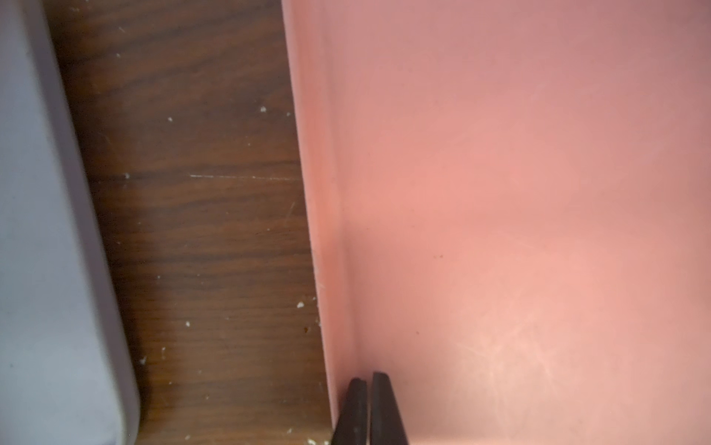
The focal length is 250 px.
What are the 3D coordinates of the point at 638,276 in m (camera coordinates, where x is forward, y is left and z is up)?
(0.088, -0.101, -0.014)

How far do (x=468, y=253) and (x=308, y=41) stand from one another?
0.301 ft

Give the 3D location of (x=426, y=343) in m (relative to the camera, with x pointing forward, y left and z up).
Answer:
(0.095, -0.027, -0.039)

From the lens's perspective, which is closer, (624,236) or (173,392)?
(624,236)

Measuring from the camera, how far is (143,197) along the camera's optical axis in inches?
4.07

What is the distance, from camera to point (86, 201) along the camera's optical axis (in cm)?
9.8

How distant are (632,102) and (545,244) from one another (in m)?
0.052

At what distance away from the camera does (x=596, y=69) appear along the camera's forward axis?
0.084 m

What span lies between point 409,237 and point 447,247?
14 millimetres

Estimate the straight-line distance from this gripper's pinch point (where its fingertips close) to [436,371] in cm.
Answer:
3.1

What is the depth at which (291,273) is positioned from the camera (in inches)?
3.91

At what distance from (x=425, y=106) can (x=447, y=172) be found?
0.075ft

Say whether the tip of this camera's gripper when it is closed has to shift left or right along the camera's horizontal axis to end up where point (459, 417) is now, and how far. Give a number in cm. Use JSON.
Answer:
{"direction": "right", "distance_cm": 4.0}

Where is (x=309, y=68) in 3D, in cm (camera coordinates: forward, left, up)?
(9.0, 1.6, 5.6)

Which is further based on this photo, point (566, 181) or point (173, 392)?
point (173, 392)

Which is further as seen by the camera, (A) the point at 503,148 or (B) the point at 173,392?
(B) the point at 173,392

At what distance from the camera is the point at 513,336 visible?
0.093 m

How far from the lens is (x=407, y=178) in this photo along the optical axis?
0.090m

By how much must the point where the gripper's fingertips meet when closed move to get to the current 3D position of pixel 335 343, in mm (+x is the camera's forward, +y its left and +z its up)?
(2, 8, 10)

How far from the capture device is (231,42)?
0.305 ft

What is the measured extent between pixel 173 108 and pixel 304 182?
0.060m

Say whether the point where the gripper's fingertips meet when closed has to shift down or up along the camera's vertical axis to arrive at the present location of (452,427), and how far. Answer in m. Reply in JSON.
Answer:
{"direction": "down", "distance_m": 0.020}

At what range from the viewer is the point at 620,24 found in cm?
8.1

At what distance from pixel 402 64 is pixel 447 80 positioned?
1.6 cm

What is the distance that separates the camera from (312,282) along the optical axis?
0.098 meters
